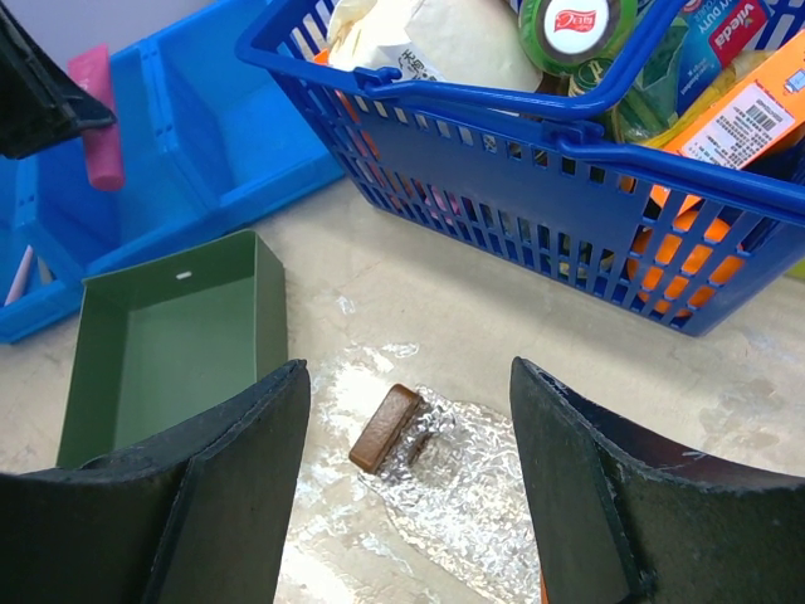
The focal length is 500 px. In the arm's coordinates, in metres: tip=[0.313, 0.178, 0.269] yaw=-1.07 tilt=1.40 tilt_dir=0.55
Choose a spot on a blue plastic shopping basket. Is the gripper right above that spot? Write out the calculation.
Blue plastic shopping basket: pixel (530, 191)
Where the gripper would land: (494, 498)
Error right in the image: about 0.049 m
Error up in the image: about 0.159 m
Image right, in the arm's axes = (cos(yaw), sin(yaw)) = (cos(-1.07), sin(-1.07)) = (0.480, -0.877)
Image up, in the arm's axes = (-sin(yaw), cos(yaw)) = (0.877, 0.480)
Move = error right * image right + error up * image up = 0.049 * (0.480, -0.877) + 0.159 * (0.877, 0.480) = (0.163, 0.033) m
Goal = tip + move = (0.313, 0.178) + (0.163, 0.033) = (0.476, 0.211) m
Length of the move = sqrt(0.163^2 + 0.033^2) = 0.166 m
Lined up (within 0.02 m)? 0.166 >= 0.02, so no
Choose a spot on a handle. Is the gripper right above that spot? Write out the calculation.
Handle: pixel (756, 194)
Where the gripper would land: (494, 498)
Error right in the image: about 0.133 m
Error up in the image: about 0.080 m
Image right, in the arm's axes = (cos(yaw), sin(yaw)) = (cos(-1.07), sin(-1.07)) = (0.480, -0.877)
Image up, in the arm's axes = (-sin(yaw), cos(yaw)) = (0.877, 0.480)
Move = error right * image right + error up * image up = 0.133 * (0.480, -0.877) + 0.080 * (0.877, 0.480) = (0.134, -0.078) m
Goal = tip + move = (0.313, 0.178) + (0.134, -0.078) = (0.447, 0.100) m
Length of the move = sqrt(0.134^2 + (-0.078)^2) = 0.155 m
Lined up (within 0.02 m)? 0.155 >= 0.02, so no
